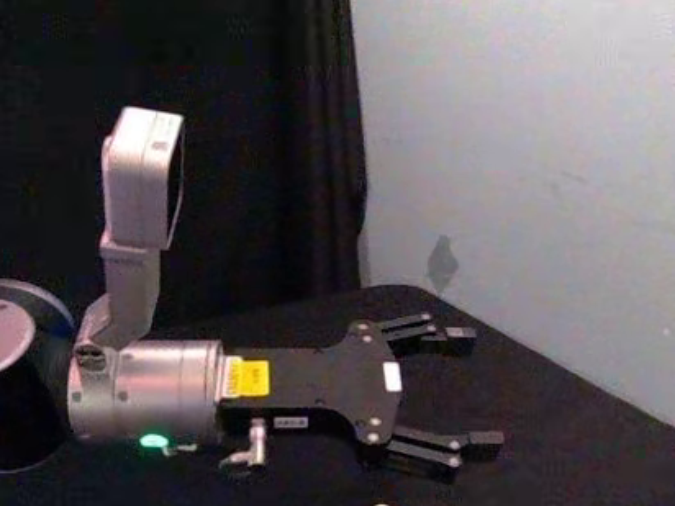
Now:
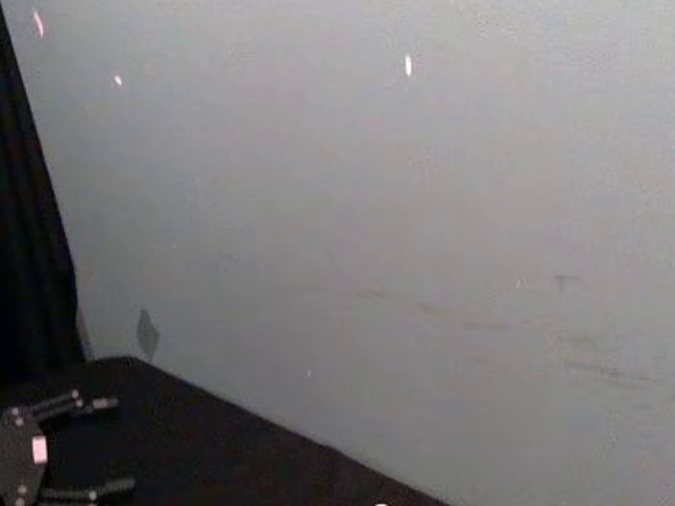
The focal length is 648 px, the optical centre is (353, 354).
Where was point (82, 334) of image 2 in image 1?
[362, 258]
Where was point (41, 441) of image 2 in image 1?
[394, 367]
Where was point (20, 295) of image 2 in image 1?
[313, 212]
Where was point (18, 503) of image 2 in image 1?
[372, 437]
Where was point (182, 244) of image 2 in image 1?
[513, 164]
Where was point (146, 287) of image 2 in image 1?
[453, 213]
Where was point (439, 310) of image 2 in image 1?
out of view
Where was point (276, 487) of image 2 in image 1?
[614, 466]
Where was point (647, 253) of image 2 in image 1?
out of view
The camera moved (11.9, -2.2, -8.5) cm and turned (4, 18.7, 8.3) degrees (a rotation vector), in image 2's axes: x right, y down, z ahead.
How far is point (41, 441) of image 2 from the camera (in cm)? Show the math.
In image 1: (394, 367)
Lens distortion: small
Corrected for the turn = (394, 367) rotated by (-4, -18.7, -8.3) degrees = (184, 423)
Shift in x = 184 - 41 = 143 px
Pixels from centre = 184 - 353 = -169 px
Depth = (focal length * move right - pixels from centre * move ahead) / shift = (648 * 11.9 - (-169) * (-8.5)) / 143 = (7711.2 - 1436.5) / 143 = 6274.7 / 143 = 43.9 cm
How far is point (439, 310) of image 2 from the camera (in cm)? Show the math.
In image 1: out of view, so can't triangulate
Depth by eye ≈ 51.6 cm
